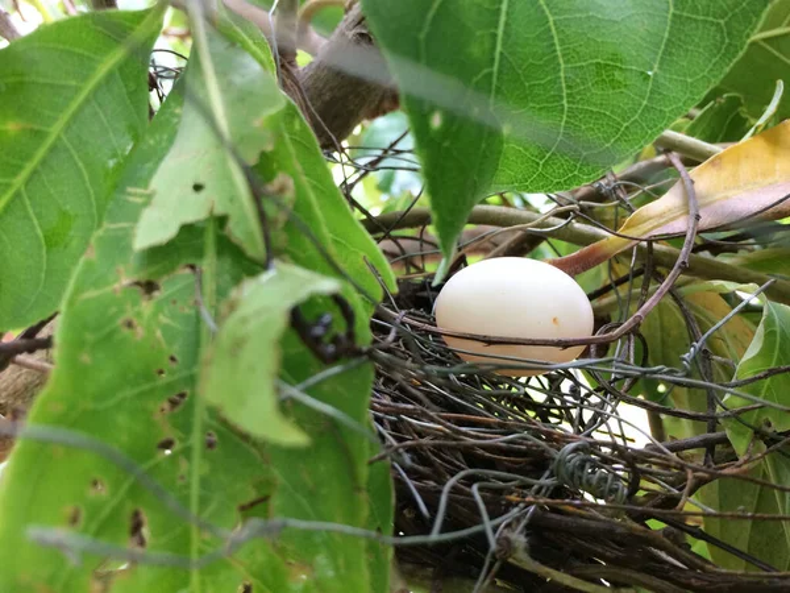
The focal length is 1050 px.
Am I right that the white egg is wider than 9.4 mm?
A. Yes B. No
A.
